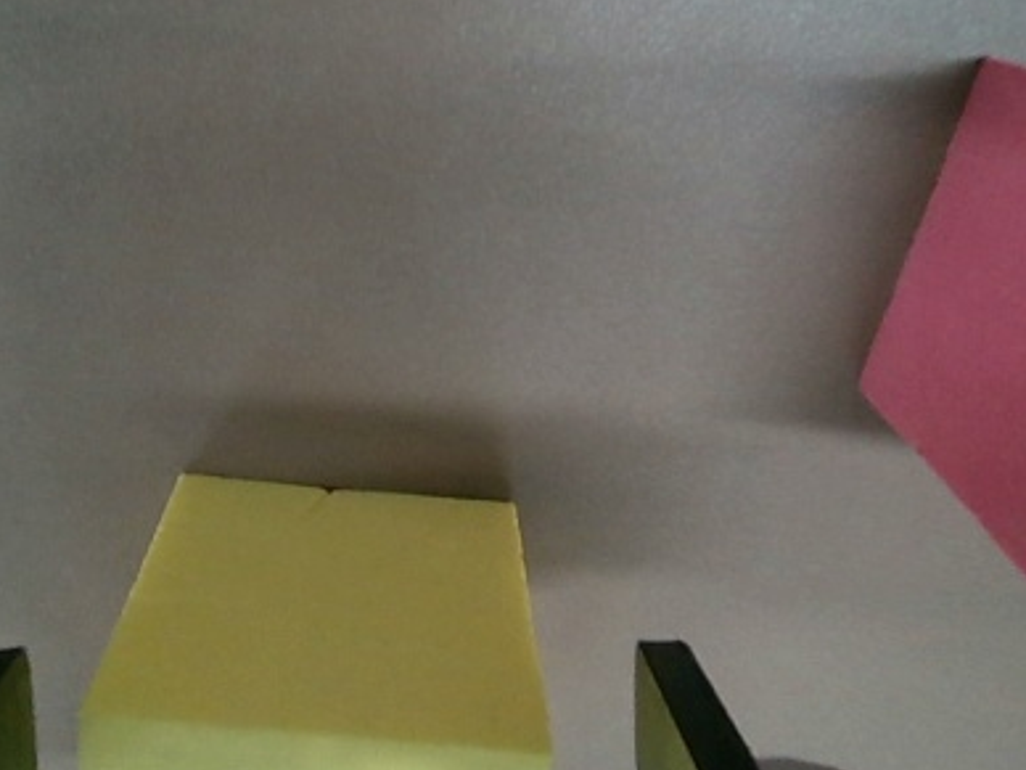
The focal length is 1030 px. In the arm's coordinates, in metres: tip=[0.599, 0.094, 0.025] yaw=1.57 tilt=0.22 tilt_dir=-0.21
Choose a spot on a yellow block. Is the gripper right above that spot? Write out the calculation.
Yellow block: at (318, 723)
Spot straight below the gripper: (335, 662)
Gap right in the image: about 0.001 m
Gap up in the image: about 0.013 m (measured in the arm's xy plane; from this camera angle, the point appears below the landing spot)
Image right, in the arm's axes = (cos(yaw), sin(yaw)) = (cos(1.57), sin(1.57)) = (0.001, 1.000)
Image up, in the arm's axes = (-sin(yaw), cos(yaw)) = (-1.000, 0.001)
Move = gap right * image right + gap up * image up = 0.001 * (0.001, 1.000) + 0.013 * (-1.000, 0.001) = (-0.013, 0.001) m
Goal = tip + move = (0.599, 0.094) + (-0.013, 0.001) = (0.586, 0.095) m
Length of the move = sqrt((-0.013)^2 + 0.001^2) = 0.013 m
Lined up (within 0.02 m)? 0.013 < 0.02, so yes
